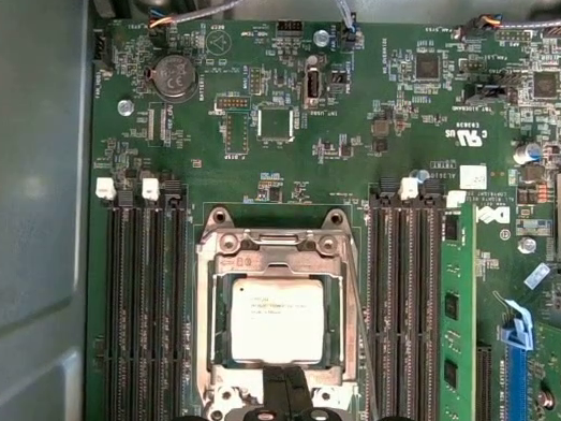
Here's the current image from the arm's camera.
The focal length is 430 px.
Input: I need to know if pixel [209, 383] is closer than 14 centimeters to the camera.
Output: Nope
Input: Report the depth value at the cpu cover at [276, 248].
Output: About 19.7 centimeters
Input: What depth would a depth sensor at the camera report for pixel [189, 9]?
Output: About 21.5 centimeters
Input: Estimate the distance from the camera to pixel [497, 101].
Output: About 20.9 centimeters
